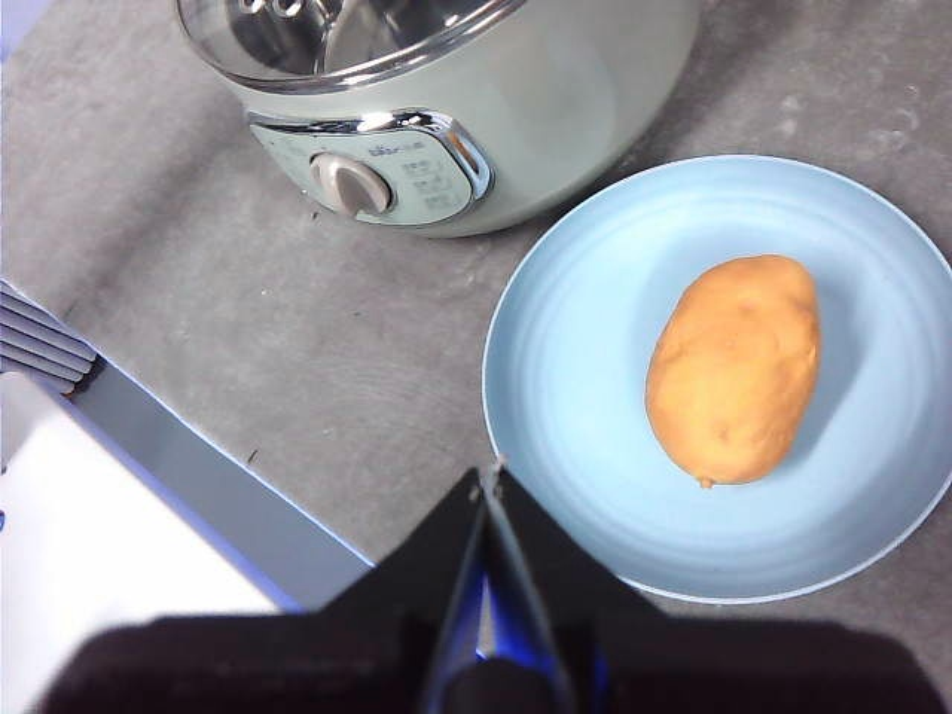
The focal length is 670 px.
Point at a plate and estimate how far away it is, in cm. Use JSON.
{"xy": [580, 329], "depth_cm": 33.4}
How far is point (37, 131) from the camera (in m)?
0.60
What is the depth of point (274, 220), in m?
0.45
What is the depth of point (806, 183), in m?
0.30
